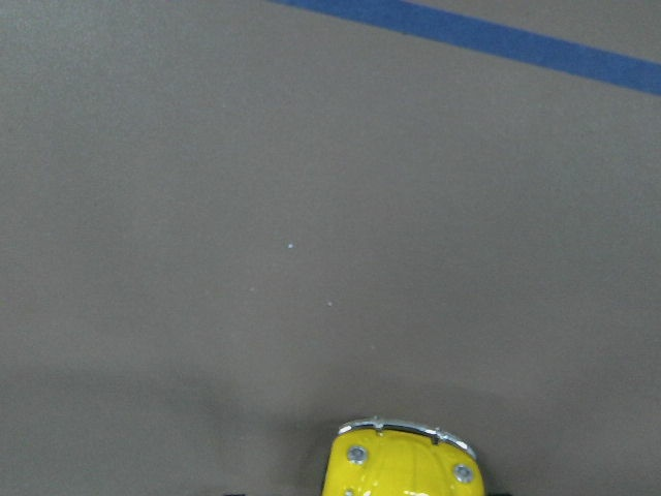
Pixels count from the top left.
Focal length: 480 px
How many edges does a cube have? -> 12 edges
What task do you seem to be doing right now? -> I seem to be reaching for or handling a small toy vehicle on a flat surface, though the exact task isn't clear.
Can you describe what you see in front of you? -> I see a mostly bare, dull grey-brown surface with a few tiny pale specks on it. A strip of blue tape runs across the upper right, and the end of a shiny yellow toy car with a silver bumper shows at the bottom edge.
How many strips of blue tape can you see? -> One strip
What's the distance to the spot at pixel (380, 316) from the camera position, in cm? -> 15.8
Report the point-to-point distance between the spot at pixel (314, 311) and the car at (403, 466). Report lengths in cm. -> 5.4
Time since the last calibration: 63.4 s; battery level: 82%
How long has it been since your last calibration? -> 63.4 seconds
